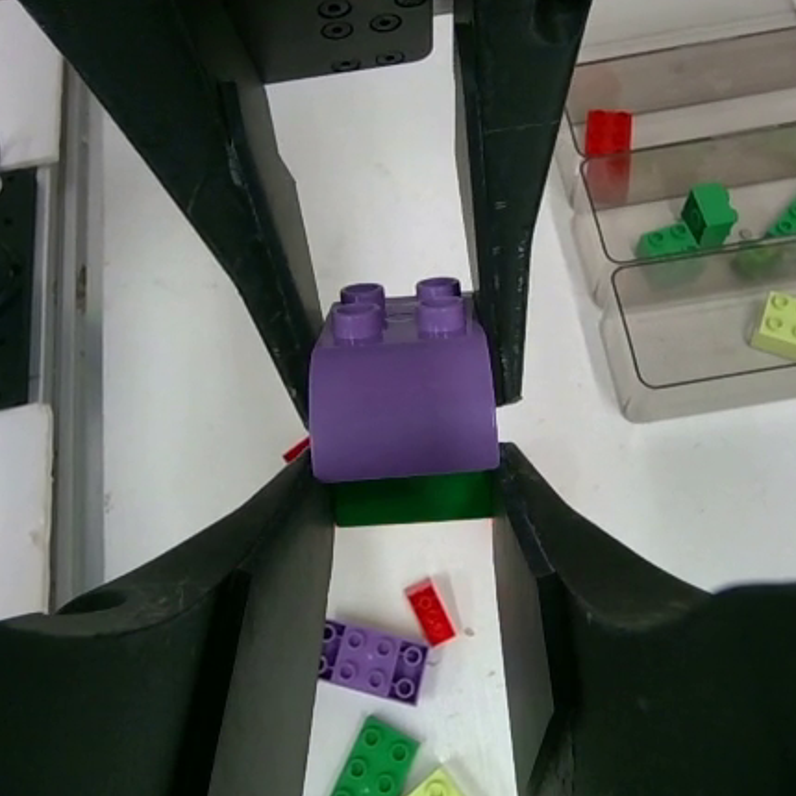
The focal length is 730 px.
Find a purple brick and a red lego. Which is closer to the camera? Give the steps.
Purple brick: pixel (402, 387), depth ≈ 12.8 cm
Red lego: pixel (426, 602), depth ≈ 39.9 cm
Comparison: 12.8 < 39.9
Answer: purple brick
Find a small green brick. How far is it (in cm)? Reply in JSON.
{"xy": [382, 758], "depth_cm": 37.3}
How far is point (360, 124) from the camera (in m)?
0.556
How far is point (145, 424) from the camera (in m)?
0.468
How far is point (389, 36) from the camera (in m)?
0.152
